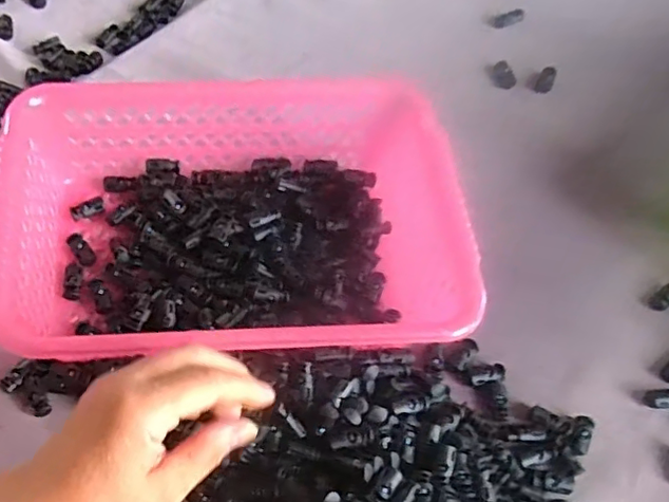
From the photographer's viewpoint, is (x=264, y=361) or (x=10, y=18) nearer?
(x=264, y=361)

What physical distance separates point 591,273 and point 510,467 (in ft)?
0.645

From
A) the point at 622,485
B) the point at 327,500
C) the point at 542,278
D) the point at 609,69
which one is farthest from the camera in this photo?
the point at 609,69

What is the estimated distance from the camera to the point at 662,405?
0.482m

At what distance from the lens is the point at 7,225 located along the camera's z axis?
366mm

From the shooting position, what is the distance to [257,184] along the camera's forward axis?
492 millimetres

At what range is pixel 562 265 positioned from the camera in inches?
21.54

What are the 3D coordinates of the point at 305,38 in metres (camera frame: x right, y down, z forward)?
(-0.037, -0.197, 0.632)

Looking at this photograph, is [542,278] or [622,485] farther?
[542,278]

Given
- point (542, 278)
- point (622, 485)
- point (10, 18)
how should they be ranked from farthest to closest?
point (10, 18) > point (542, 278) > point (622, 485)

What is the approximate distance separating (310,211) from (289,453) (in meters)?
0.197

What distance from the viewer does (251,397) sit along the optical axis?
29.7cm

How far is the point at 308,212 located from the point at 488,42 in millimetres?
301

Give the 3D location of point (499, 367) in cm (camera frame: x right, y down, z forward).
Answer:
(11.3, 8.7, 46.7)

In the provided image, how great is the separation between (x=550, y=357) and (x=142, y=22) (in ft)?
1.603

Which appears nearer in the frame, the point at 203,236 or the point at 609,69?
the point at 203,236

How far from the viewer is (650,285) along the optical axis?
55.0 cm

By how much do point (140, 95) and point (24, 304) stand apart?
7.20 inches

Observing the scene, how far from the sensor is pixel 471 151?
60.8 cm

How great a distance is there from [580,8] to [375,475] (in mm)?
570

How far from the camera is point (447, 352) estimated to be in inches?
18.22

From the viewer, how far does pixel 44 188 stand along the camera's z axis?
1.420ft

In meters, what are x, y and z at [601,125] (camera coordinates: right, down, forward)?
(0.228, -0.104, 0.647)
